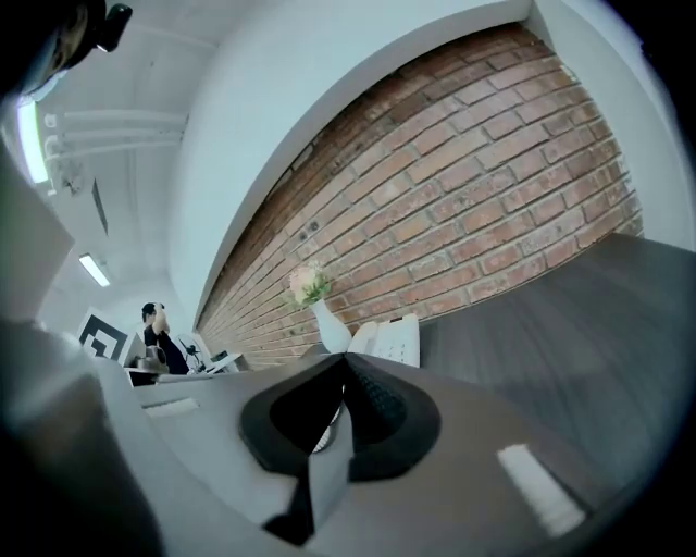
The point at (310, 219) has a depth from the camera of 58 centimetres.
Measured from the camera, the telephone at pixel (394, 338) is 36 centimetres away.
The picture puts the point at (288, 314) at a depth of 81 centimetres.
